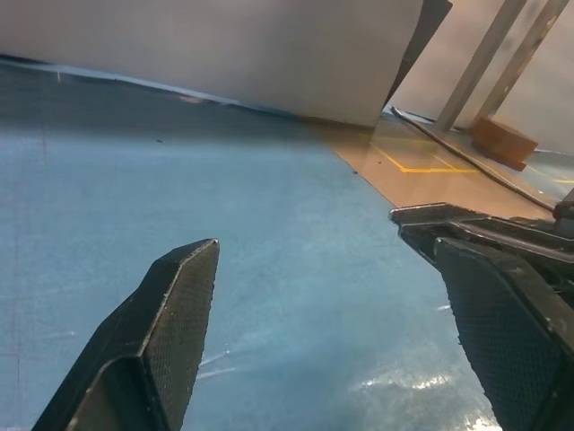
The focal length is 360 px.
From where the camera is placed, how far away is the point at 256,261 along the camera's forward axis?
25.9 centimetres

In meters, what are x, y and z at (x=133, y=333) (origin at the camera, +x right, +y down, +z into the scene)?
(-0.028, 0.021, 0.063)

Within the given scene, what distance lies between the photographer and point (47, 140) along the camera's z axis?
312 mm

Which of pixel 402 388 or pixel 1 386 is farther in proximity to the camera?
pixel 402 388

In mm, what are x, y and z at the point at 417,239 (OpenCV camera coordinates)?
(47, 8, 129)

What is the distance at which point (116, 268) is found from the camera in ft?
0.699

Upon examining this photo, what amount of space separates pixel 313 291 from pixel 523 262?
18.2 centimetres

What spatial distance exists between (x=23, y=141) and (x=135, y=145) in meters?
0.093

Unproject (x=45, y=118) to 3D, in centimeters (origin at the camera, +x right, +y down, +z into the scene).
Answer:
(-23.9, -9.7, 34.4)

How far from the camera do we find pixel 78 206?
0.250m

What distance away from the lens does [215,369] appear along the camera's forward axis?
0.578 feet

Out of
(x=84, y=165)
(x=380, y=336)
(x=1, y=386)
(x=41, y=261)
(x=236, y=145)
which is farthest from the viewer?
(x=236, y=145)

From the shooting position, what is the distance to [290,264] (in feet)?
0.879

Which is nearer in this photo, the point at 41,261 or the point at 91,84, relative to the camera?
the point at 41,261

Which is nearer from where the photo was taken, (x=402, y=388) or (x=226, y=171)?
(x=402, y=388)

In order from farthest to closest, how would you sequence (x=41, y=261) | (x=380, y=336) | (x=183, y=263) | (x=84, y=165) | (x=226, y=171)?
(x=226, y=171) > (x=84, y=165) > (x=380, y=336) > (x=41, y=261) > (x=183, y=263)

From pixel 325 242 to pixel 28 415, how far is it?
226 mm

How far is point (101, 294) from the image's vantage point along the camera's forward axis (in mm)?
194

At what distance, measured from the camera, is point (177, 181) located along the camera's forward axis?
32.1 cm

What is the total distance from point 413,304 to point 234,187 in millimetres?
192

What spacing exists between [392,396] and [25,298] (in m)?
0.201

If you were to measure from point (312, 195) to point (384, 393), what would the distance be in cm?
22.7

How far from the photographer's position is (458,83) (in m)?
0.858
